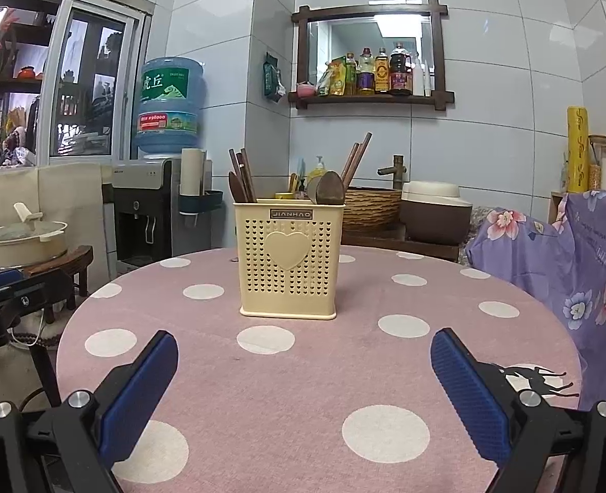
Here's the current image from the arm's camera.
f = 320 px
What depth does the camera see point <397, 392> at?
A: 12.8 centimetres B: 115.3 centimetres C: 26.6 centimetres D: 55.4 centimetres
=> C
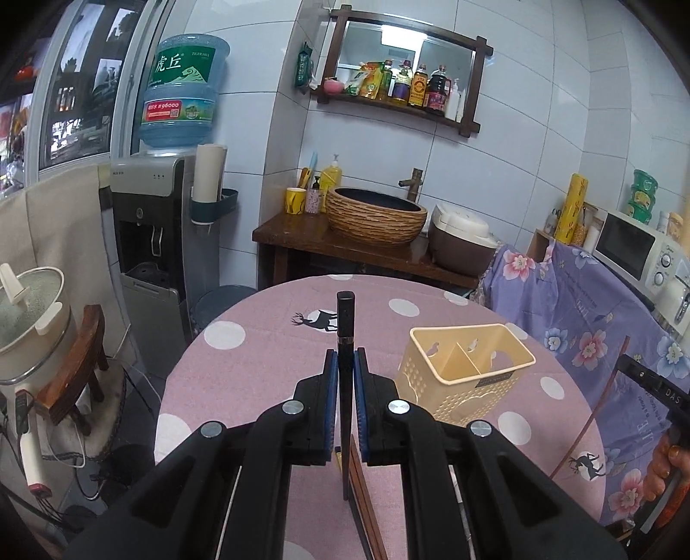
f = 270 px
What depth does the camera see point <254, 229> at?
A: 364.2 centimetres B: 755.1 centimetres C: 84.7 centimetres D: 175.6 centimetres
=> C
